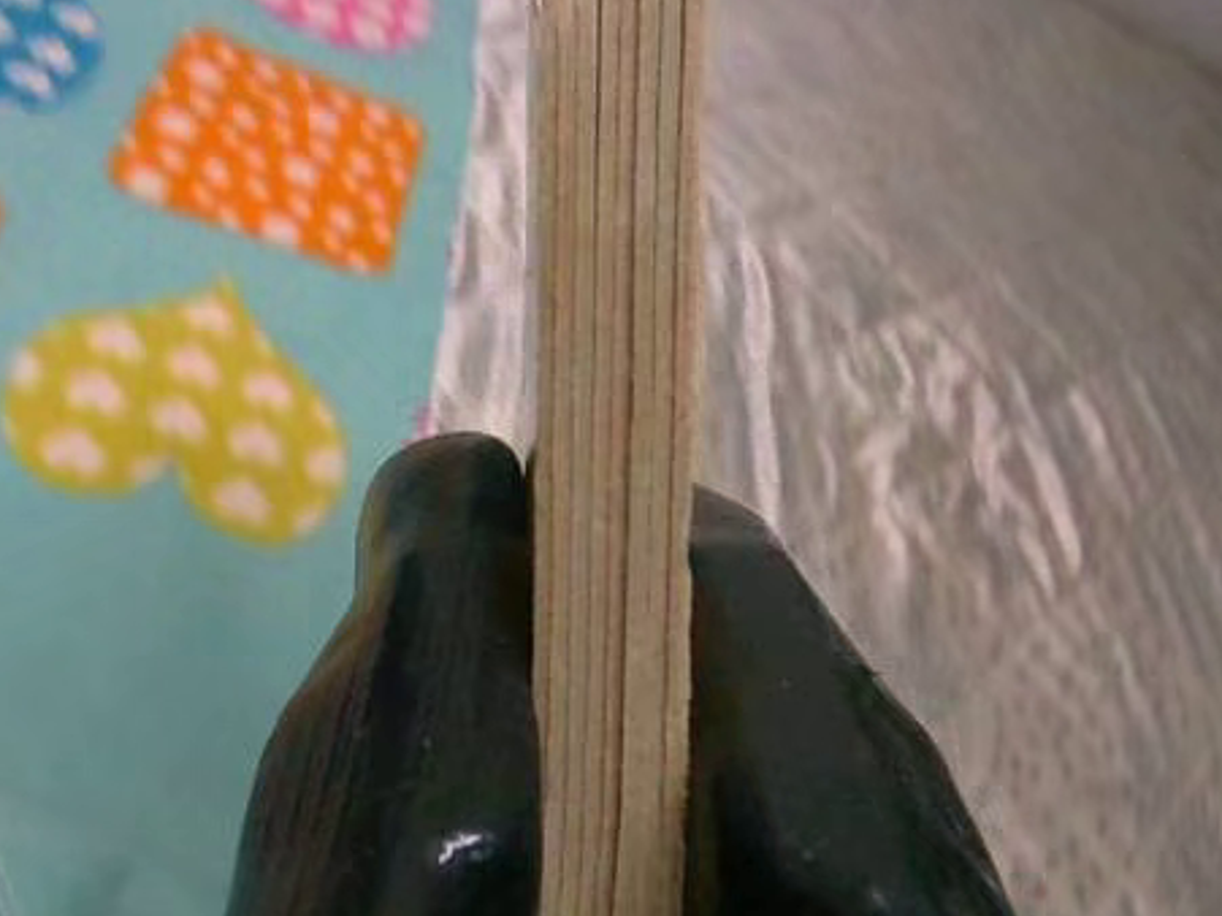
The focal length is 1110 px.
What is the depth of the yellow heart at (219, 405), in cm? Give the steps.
Physical size: about 12.7 cm
Edge pixels: (21, 352), (342, 439)
Size in the image = sqrt((342 - 21)^2 + (439 - 352)^2) = 333 px
Depth = focal length * physical size / size in the image = 1110 * 12.7 / 333 = 42.3 cm
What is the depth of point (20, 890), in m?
0.301
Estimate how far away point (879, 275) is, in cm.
72.9
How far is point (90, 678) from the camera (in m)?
0.353
